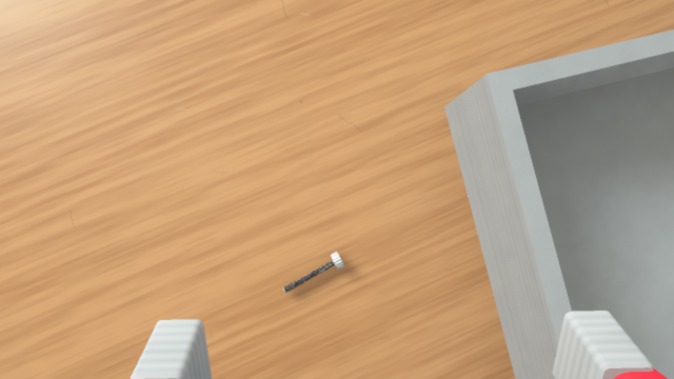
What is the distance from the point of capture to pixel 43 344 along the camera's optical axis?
0.653 ft

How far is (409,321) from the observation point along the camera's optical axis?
209mm

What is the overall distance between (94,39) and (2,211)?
0.259 ft

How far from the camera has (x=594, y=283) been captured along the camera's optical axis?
8.32 inches

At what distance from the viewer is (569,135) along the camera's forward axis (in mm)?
214

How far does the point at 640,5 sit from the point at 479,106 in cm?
11.0

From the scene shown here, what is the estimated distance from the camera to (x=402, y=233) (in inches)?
8.28

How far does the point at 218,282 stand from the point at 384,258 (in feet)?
0.228

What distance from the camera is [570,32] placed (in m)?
0.220

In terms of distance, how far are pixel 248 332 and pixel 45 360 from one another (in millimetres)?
80

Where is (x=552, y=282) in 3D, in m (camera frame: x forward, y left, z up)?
(0.162, -0.070, -0.030)

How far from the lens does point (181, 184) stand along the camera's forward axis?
206 mm

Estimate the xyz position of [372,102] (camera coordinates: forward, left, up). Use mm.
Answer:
(213, -15, 37)

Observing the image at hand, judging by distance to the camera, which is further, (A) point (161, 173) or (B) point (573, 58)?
(A) point (161, 173)

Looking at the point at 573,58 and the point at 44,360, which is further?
the point at 44,360

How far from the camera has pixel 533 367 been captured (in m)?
0.187

